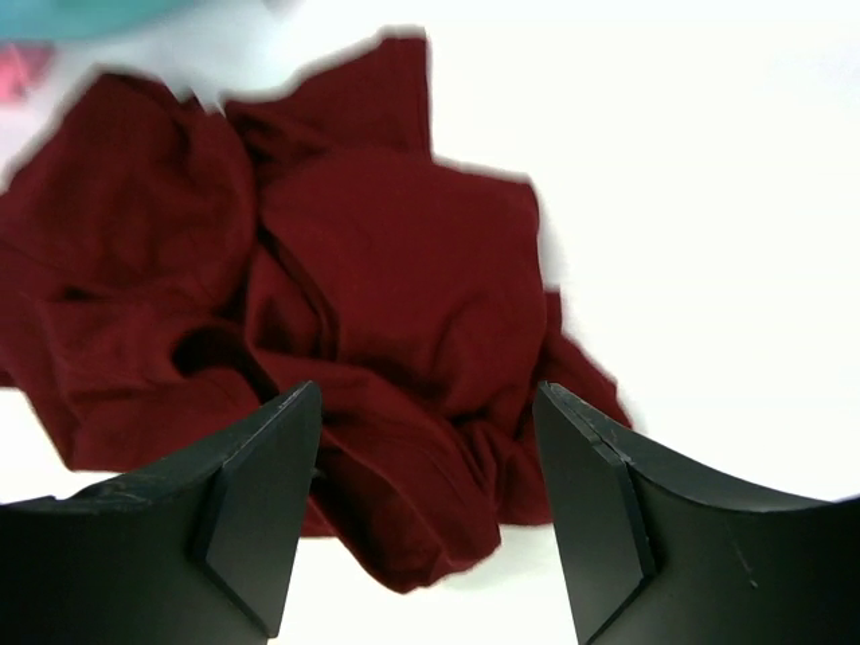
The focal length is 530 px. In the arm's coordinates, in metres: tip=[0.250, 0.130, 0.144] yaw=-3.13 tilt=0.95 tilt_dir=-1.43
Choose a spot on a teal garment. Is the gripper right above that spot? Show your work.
Teal garment: at (51, 20)
Spot straight below the gripper: (466, 382)
Gap right in the image ≈ -0.262 m
Gap up in the image ≈ 0.226 m
Image right, in the arm's axes = (cos(yaw), sin(yaw)) = (cos(-3.13), sin(-3.13)) = (-1.000, -0.012)
Image up, in the arm's axes = (-sin(yaw), cos(yaw)) = (0.012, -1.000)
Move = gap right × image right + gap up × image up = -0.262 × (-1.000, -0.012) + 0.226 × (0.012, -1.000) = (0.265, -0.223) m
New position = tip + move = (0.250, 0.130) + (0.265, -0.223) = (0.515, -0.093) m
Distance to move = √(0.265² + (-0.223)²) = 0.346 m
Lined up (within 0.02 m)? 0.346 ≥ 0.02, so no
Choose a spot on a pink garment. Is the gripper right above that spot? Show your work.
Pink garment: at (22, 61)
Spot straight below the gripper: (466, 382)
Gap right in the image ≈ -0.306 m
Gap up in the image ≈ 0.217 m
Image right, in the arm's axes = (cos(yaw), sin(yaw)) = (cos(-3.13), sin(-3.13)) = (-1.000, -0.012)
Image up, in the arm's axes = (-sin(yaw), cos(yaw)) = (0.012, -1.000)
Move = gap right × image right + gap up × image up = -0.306 × (-1.000, -0.012) + 0.217 × (0.012, -1.000) = (0.309, -0.213) m
New position = tip + move = (0.250, 0.130) + (0.309, -0.213) = (0.559, -0.083) m
Distance to move = √(0.309² + (-0.213)²) = 0.375 m
Lined up (within 0.02 m)? 0.375 ≥ 0.02, so no
